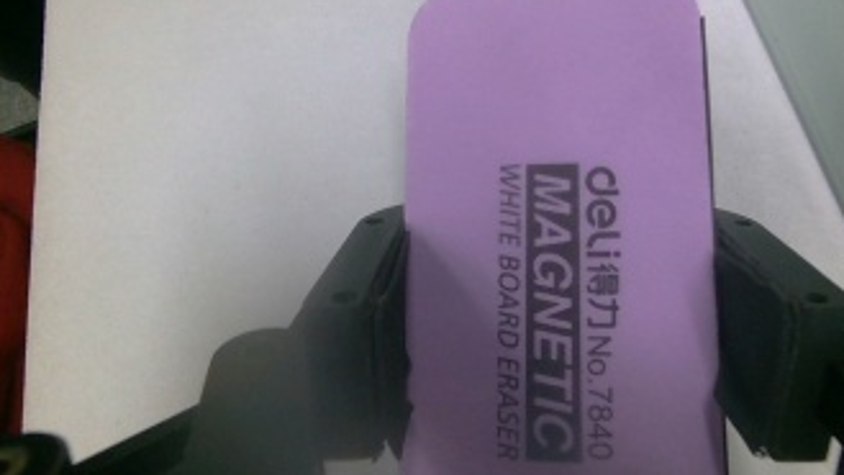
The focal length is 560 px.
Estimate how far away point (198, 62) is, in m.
0.154
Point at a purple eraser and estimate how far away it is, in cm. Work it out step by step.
Pixel: (565, 430)
Edges: (411, 249), (711, 249)
Apparent size = 711 − 411 = 300 px
Physical size ≈ 4.3 cm
Depth = focal length × physical size / apparent size = 560 × 4.3 / 300 = 8.0 cm
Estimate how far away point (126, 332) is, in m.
0.131
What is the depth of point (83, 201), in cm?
14.3
